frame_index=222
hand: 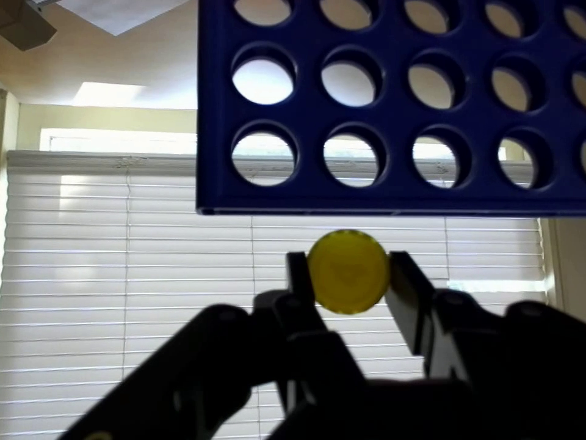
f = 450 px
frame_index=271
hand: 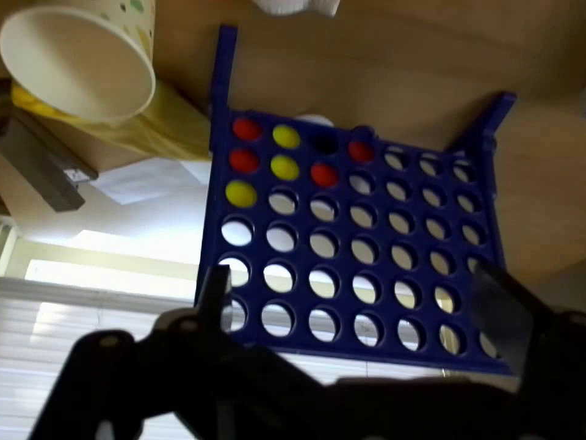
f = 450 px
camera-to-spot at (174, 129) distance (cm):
41
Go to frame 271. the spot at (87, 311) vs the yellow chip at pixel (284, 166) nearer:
yellow chip at pixel (284, 166)
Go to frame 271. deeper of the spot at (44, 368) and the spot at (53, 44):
spot at (44, 368)
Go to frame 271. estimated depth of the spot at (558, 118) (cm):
44
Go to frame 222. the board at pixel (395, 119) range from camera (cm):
17
